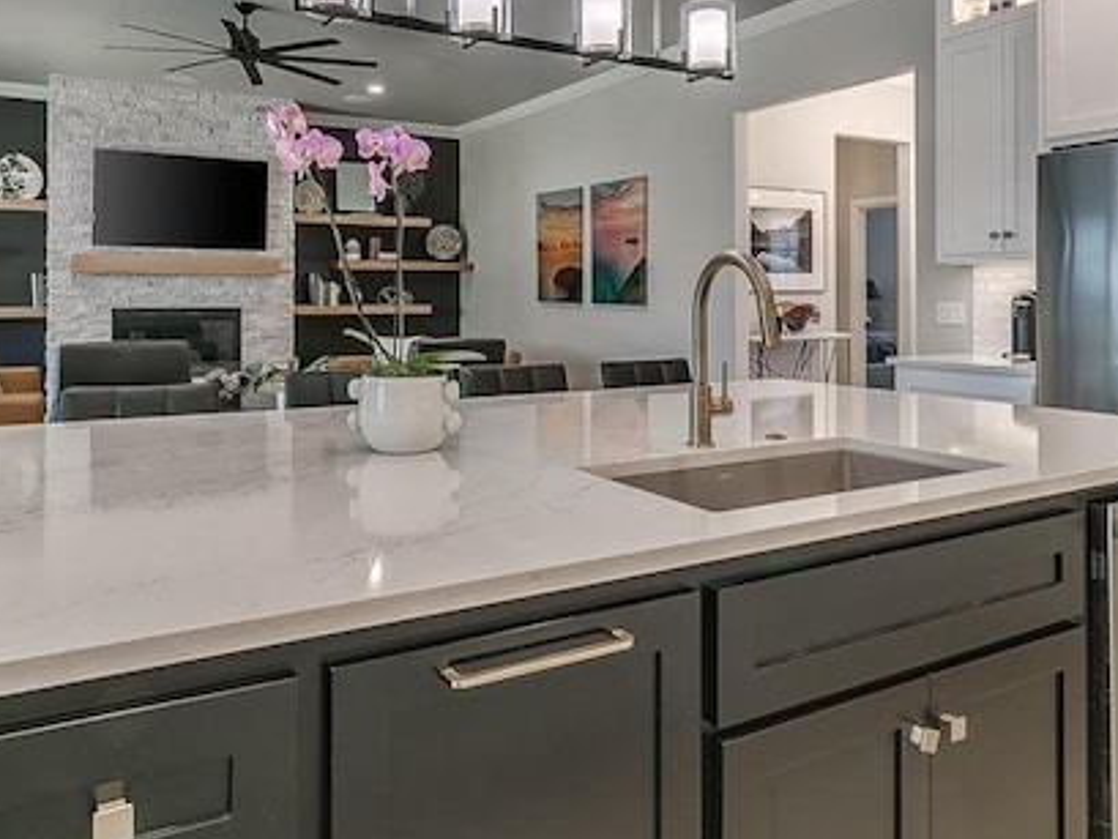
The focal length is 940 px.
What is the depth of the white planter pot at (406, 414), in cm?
172.1
